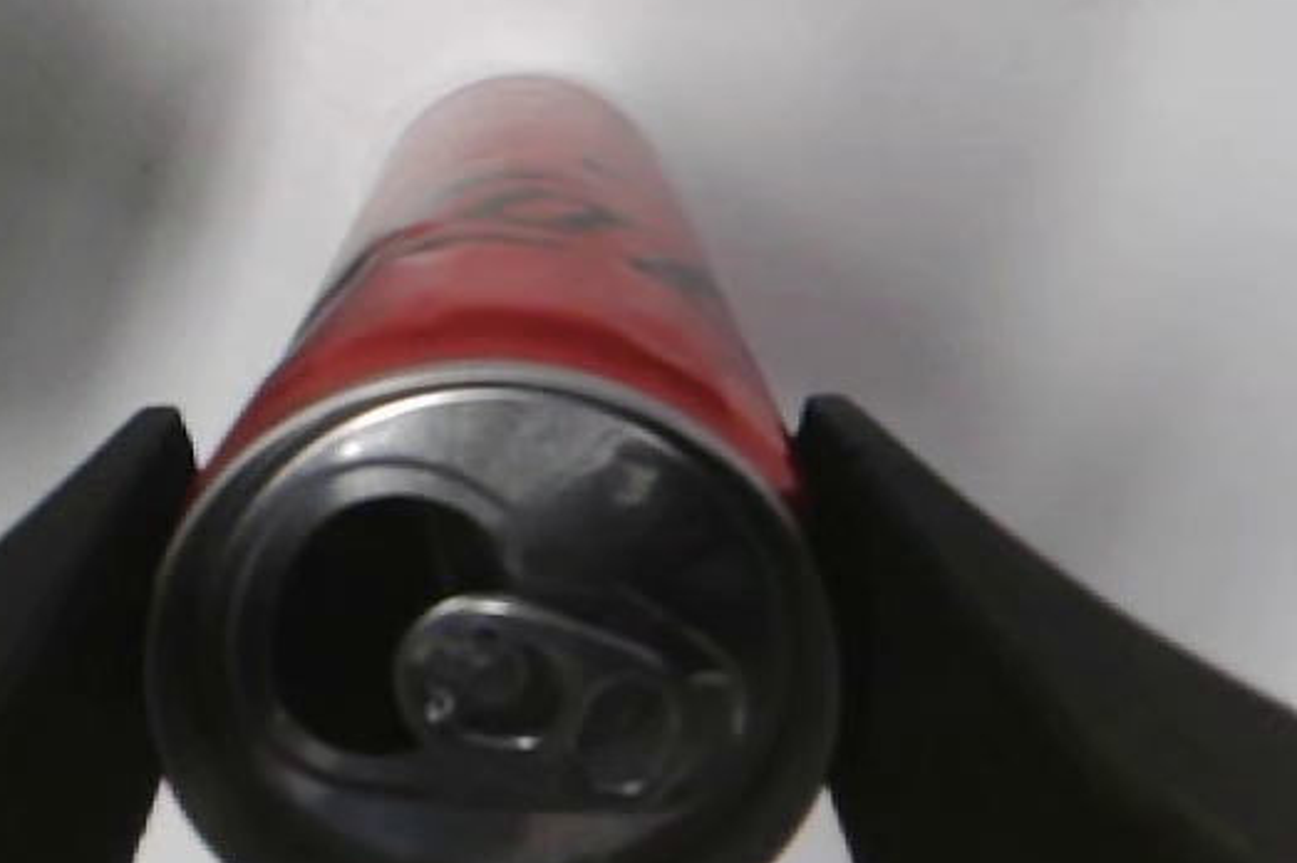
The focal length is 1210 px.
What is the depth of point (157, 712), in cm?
9.4
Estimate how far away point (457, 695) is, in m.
0.09
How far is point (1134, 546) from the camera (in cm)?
24.5
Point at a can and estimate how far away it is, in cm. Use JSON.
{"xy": [489, 618], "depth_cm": 9.0}
